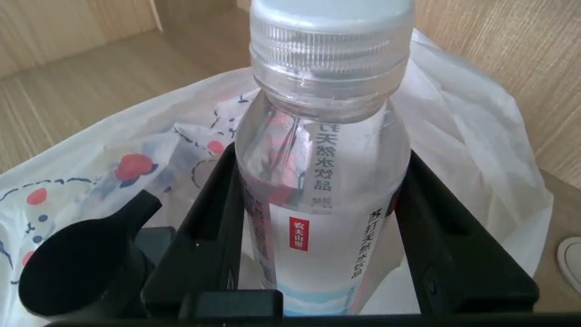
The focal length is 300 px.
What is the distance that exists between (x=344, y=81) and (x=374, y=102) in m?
0.01

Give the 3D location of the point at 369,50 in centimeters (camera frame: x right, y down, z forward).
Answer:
(1.8, -2.4, 6.3)

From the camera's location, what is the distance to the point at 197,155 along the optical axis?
0.21 m

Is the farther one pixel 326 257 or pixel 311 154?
pixel 326 257

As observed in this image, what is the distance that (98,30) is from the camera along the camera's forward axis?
1.342 ft

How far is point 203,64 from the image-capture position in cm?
38.2

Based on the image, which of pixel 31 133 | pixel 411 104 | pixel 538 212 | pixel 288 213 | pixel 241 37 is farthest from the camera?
pixel 241 37

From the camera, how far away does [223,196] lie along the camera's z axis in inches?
3.66

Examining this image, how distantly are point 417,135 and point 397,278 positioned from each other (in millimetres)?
90

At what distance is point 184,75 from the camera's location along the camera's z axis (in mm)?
370

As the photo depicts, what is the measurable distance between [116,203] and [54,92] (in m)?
0.25

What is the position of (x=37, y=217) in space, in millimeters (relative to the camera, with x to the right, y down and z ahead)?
(-151, 34, 179)

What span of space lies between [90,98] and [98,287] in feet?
1.10

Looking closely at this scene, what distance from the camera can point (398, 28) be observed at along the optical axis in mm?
63

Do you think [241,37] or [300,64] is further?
[241,37]

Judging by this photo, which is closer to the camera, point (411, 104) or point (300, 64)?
point (300, 64)

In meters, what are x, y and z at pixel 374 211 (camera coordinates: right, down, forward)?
(0.026, 0.015, 0.087)

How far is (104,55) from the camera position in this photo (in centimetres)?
40.6

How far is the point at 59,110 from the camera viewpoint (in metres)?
0.34

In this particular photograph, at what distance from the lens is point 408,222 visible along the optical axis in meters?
0.10

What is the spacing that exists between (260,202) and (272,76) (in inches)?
1.56

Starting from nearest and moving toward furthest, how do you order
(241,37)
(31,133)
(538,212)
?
(538,212) < (31,133) < (241,37)

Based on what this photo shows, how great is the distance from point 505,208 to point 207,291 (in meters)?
0.14
